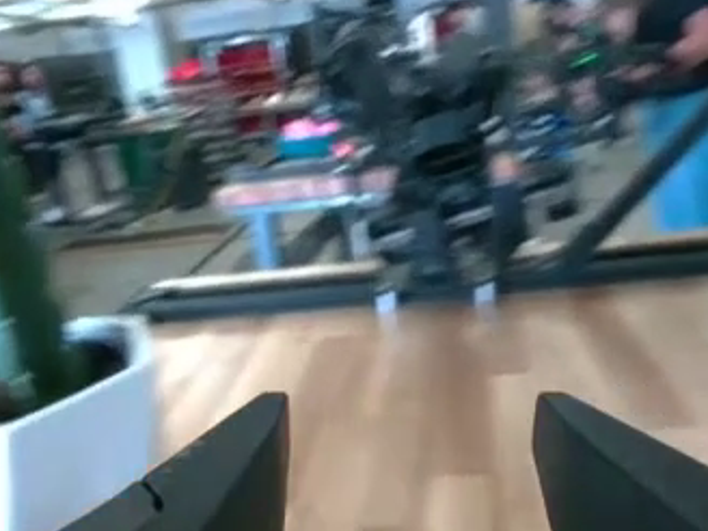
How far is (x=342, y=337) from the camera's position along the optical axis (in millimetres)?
710

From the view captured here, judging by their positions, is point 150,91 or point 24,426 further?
point 150,91

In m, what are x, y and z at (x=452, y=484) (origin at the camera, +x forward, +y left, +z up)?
(0.439, -0.063, -0.140)

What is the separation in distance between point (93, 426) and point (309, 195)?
4.725 ft

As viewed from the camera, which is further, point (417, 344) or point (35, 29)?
point (35, 29)

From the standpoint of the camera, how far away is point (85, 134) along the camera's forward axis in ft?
15.349

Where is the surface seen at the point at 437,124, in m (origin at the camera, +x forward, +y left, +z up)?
(0.616, -0.072, 0.122)

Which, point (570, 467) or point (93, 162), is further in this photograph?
point (93, 162)

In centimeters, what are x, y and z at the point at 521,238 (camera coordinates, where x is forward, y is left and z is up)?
(60.9, -14.5, 2.3)

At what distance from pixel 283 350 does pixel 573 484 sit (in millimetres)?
619

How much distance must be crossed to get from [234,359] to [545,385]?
0.306 meters

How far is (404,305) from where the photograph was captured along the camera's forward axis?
77.8 cm

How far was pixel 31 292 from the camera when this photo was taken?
314 mm

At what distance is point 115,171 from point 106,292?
107.2cm

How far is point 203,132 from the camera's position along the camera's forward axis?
15.251 feet

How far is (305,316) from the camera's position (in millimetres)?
793

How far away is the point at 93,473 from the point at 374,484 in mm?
200

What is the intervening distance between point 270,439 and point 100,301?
13.440 ft

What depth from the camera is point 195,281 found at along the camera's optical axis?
92.9 cm

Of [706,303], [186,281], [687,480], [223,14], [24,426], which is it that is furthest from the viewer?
[223,14]

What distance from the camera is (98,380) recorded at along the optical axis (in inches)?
13.64

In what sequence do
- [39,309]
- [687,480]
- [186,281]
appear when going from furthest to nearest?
[186,281] > [39,309] > [687,480]

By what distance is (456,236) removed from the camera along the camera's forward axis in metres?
0.640
